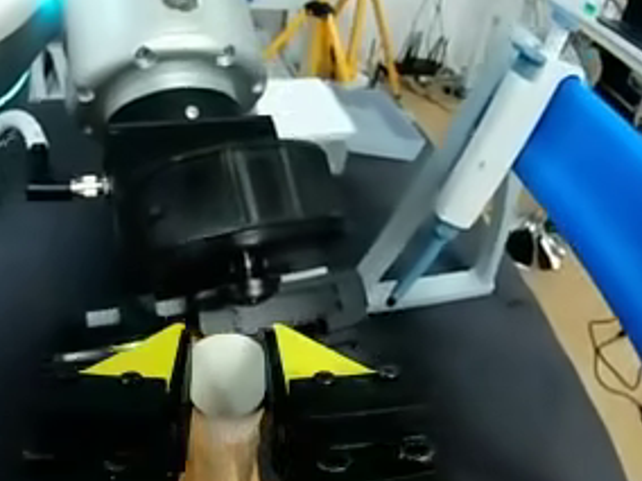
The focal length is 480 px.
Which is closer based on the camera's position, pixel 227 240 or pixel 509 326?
pixel 227 240

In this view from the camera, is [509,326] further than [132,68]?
Yes

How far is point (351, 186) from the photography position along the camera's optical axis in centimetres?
57.1

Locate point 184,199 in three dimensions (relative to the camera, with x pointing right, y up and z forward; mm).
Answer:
(-36, 11, 123)

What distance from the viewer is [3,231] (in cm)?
42.2

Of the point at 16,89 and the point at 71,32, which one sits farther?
the point at 16,89

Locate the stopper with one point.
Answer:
(227, 373)

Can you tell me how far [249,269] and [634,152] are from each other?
200 mm

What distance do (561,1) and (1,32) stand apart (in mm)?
2193

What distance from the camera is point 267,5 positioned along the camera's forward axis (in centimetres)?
168.8

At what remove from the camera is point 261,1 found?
165.7 cm

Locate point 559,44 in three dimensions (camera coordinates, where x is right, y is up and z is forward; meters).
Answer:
(0.138, 0.100, 0.227)

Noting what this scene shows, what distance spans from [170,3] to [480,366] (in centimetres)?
39.0

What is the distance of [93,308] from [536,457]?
0.414 meters

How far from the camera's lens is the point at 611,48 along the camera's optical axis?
59.47 inches

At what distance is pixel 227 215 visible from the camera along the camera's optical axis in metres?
0.122

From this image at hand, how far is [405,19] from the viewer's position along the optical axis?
2.442m

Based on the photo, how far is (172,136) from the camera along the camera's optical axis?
0.543 feet
